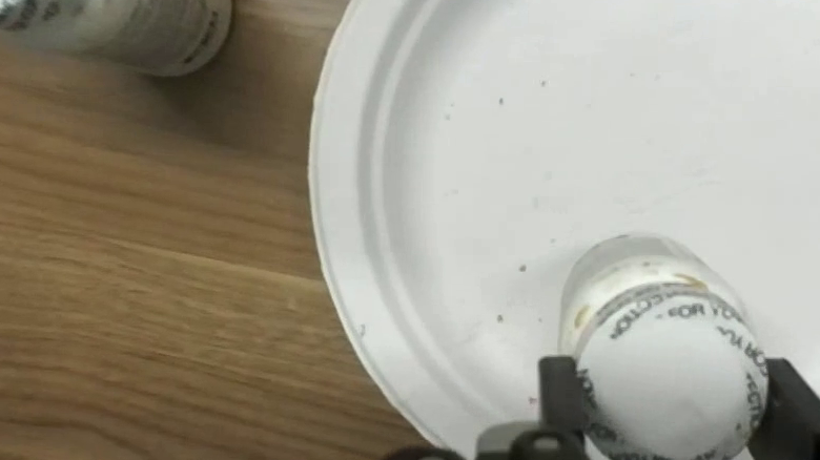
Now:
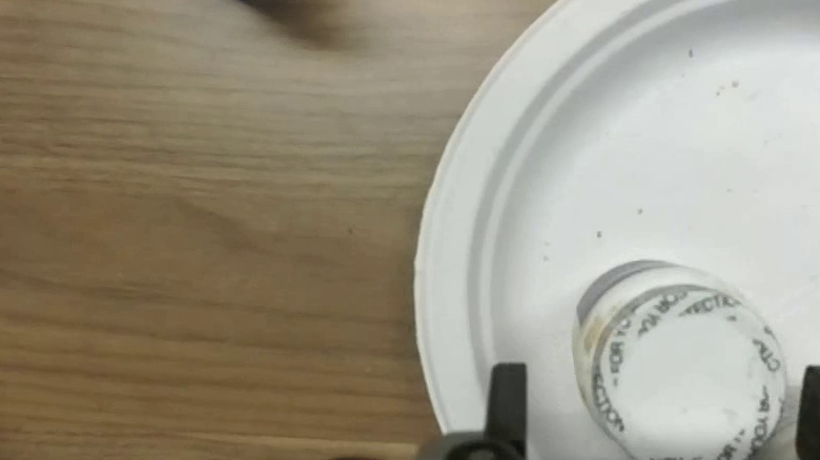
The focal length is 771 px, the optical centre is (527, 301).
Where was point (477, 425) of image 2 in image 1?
[355, 262]
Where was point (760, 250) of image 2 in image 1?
[651, 138]
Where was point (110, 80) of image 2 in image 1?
out of view
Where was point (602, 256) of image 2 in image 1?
[501, 123]
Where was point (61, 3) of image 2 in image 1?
out of view
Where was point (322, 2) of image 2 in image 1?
out of view
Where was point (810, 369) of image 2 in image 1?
moved
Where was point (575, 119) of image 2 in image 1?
out of view
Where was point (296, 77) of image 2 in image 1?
out of view
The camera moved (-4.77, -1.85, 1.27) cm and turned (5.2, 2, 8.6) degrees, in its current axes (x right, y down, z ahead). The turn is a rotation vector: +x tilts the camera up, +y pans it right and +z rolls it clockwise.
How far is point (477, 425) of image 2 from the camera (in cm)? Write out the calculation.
Match in image 1: (355, 262)
Lens distortion: small
With the camera's turn undone = (355, 262) rotated by (-5.2, -2, -8.6) degrees = (328, 360)
Shift in x = 328 - 477 = -149 px
Pixels from centre = 328 - 527 = -199 px
Depth = (focal length × move right - pixels from centre × move ahead) / shift = (771 × (-4.77) - (-199) × 1.27) / (-149) = (-3677.67 - (-252.73)) / (-149) = -3424.94 / (-149) = 23.0 cm
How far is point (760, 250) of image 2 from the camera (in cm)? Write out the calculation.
Match in image 1: (651, 138)
Lens distortion: small
With the camera's turn undone = (651, 138) rotated by (-5.2, -2, -8.6) degrees = (602, 196)
Shift in x = 602 - 760 = -158 px
Pixels from centre = 602 - 527 = 75 px
Depth = (focal length × move right - pixels from centre × move ahead) / shift = (771 × (-4.77) - 75 × 1.27) / (-158) = (-3677.67 - 95.25) / (-158) = -3772.92 / (-158) = 23.9 cm
